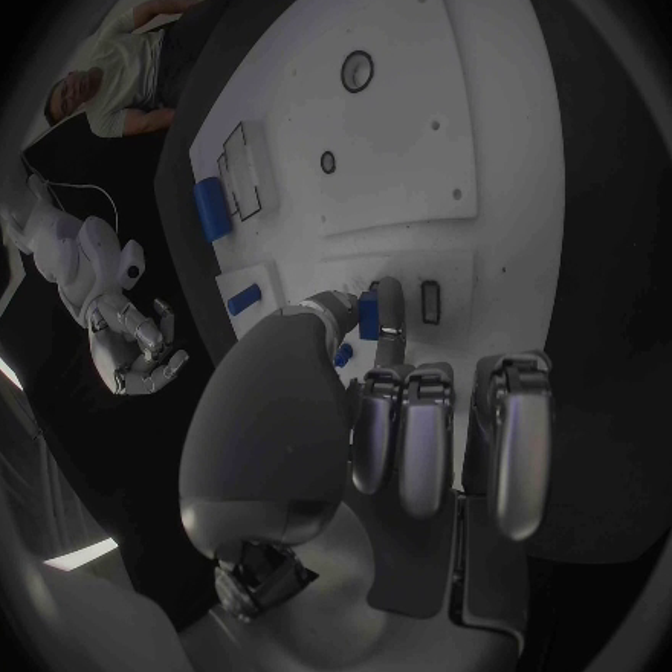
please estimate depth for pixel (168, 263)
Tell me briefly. That's 53.7 cm.
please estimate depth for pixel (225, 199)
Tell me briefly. That's 20.6 cm.
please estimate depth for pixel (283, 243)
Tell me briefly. That's 19.0 cm.
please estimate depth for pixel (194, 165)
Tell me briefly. That's 23.5 cm.
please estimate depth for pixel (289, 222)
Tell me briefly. That's 17.4 cm.
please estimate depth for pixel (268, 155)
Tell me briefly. That's 15.3 cm.
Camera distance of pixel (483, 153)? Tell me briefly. Estimated at 7.4 cm.
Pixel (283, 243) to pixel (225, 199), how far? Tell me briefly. It comes to 10.1 cm.
